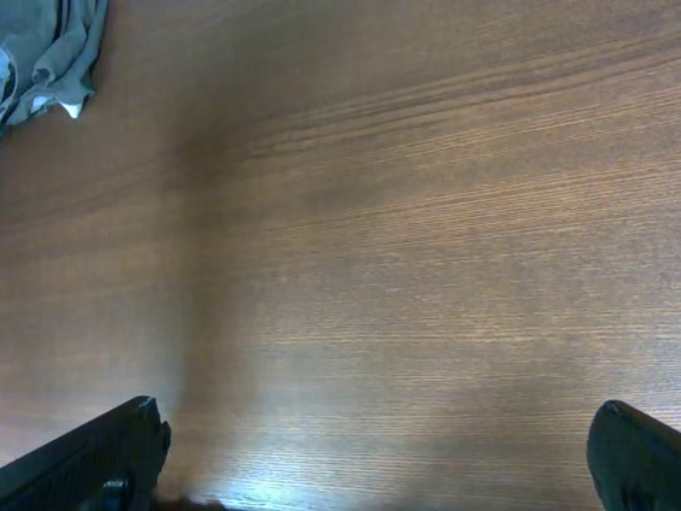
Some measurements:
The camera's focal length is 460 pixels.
Give me the depth of the surface at <603, 399>. Give it in mm. Leave out the unit.
291
Give me the depth of the surface at <327, 486>. Give it in mm. Leave out the unit.
379
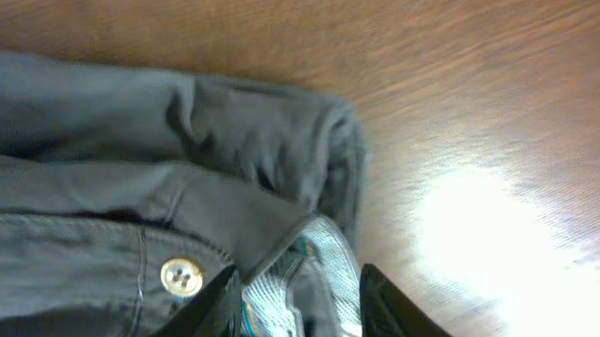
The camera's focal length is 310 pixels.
Give me the depth of the surface at <542, 236>. Give it in mm. Leave out the unit.
211
Give me the depth of the surface at <252, 19>. Give it in mm. Leave out the unit.
157
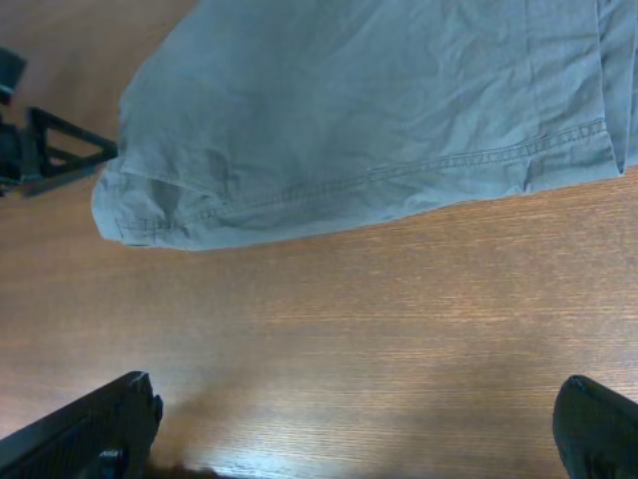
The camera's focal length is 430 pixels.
Give me the depth of the surface at <192, 411>. Give it in mm. Leave out the unit.
450
Give me the depth of the surface at <457, 116>. Give it in mm. Leave out the unit.
346
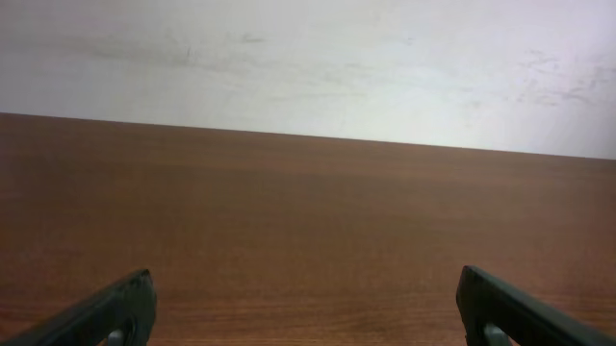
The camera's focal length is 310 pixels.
Give me the depth of the surface at <532, 256>. Give it in mm. Leave out the unit.
392
Give me the depth of the surface at <526, 214>. Give it in mm. Leave out the unit.
475
